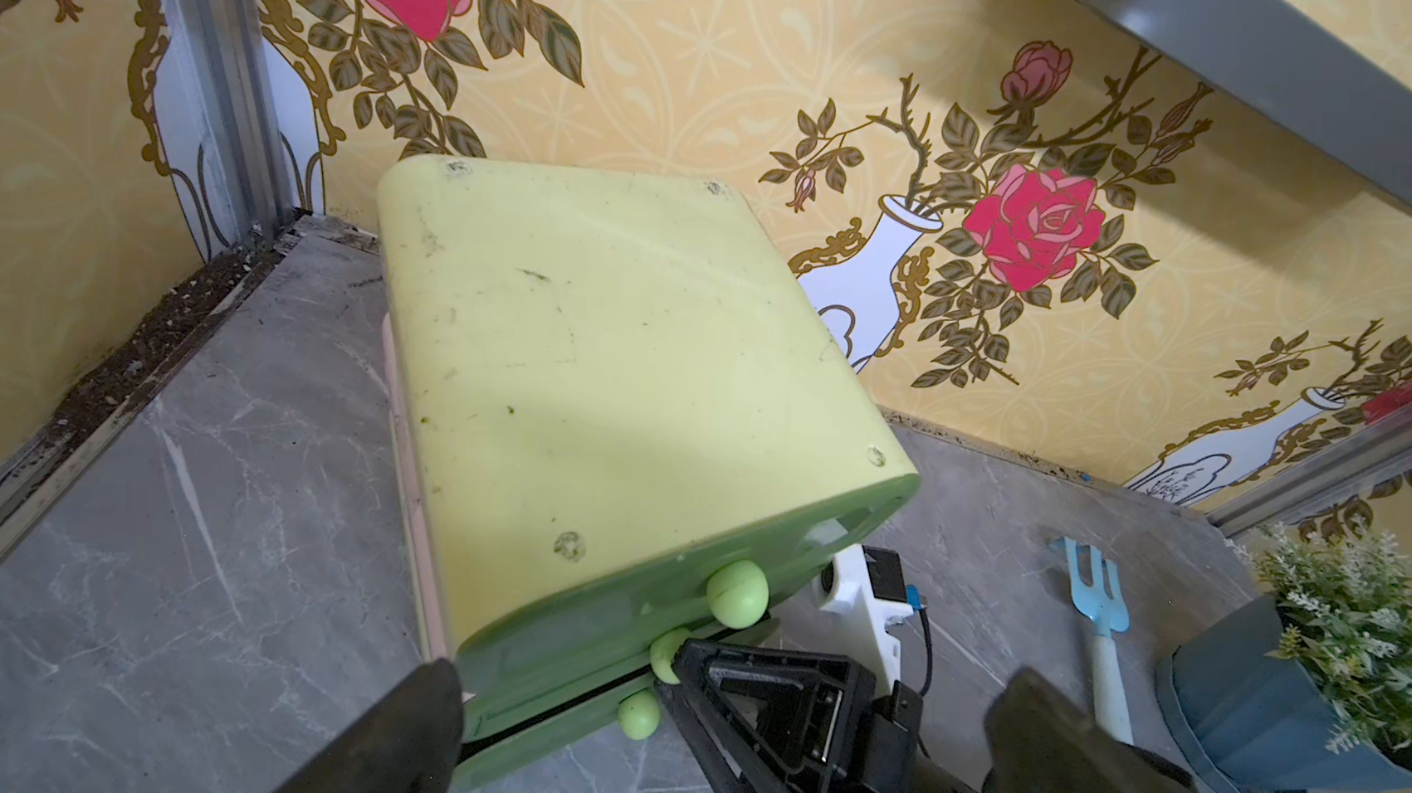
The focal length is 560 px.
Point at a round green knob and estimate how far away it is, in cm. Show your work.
Location: (740, 595)
Edges: (709, 602), (768, 587)
Size in pixels = sqrt((768 - 709)^2 + (602 - 587)^2) = 61 px
Physical size: about 2.3 cm
Distance from the camera = focal length * physical size / size in pixels = 560 * 2.3 / 61 = 21.1 cm
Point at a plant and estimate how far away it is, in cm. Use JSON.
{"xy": [1344, 610], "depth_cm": 40.5}
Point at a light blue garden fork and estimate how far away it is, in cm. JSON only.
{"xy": [1095, 599], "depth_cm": 52.8}
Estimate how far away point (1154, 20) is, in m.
0.249
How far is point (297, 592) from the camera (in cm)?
32.4
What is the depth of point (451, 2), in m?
0.397
